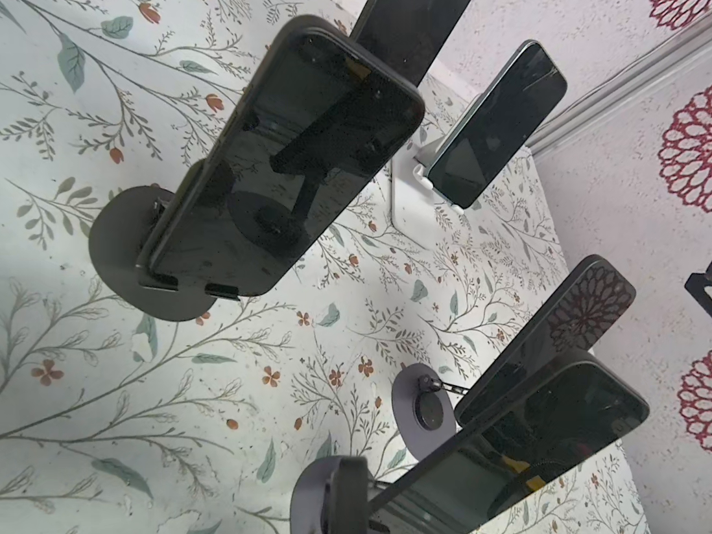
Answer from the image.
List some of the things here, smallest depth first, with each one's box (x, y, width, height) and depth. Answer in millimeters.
- black smartphone: [148, 16, 277, 281], 171 mm
- gray phone stand: [89, 159, 127, 162], 262 mm
- black smartphone: [455, 255, 180, 171], 301 mm
- black smartphone: [425, 40, 142, 168], 408 mm
- white phone stand: [389, 126, 75, 124], 486 mm

